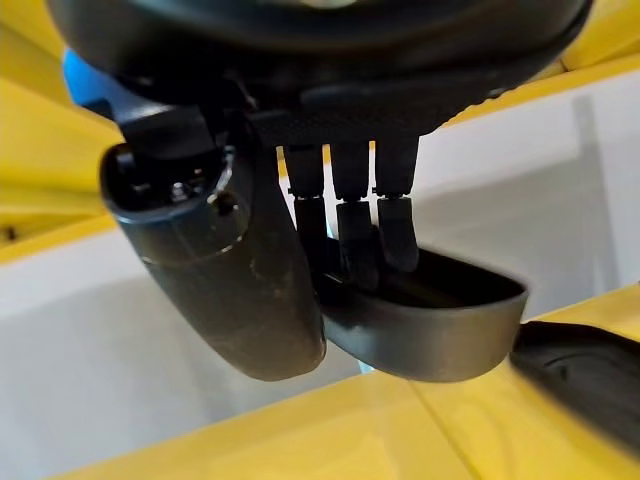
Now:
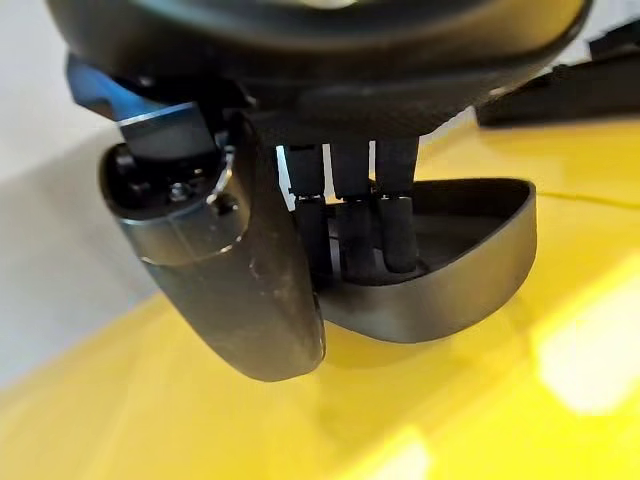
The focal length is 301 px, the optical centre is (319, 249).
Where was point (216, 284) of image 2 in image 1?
on the gripper
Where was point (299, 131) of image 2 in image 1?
on the gripper
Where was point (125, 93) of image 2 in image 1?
on the gripper
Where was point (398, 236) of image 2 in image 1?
moved
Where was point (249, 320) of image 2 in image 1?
on the gripper
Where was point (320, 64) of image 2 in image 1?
on the gripper
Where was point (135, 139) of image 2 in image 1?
on the gripper
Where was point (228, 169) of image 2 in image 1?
on the gripper
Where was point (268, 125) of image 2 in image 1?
on the gripper
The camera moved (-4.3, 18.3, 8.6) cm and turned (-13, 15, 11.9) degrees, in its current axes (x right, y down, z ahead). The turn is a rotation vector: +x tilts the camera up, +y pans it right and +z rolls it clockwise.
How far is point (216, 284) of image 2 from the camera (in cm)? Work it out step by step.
Same point in image 1: it moves with the camera, so can't triangulate
Estimated depth ≈ 5.9 cm
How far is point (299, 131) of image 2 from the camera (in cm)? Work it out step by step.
Same point in image 1: it moves with the camera, so can't triangulate
Estimated depth ≈ 7.4 cm
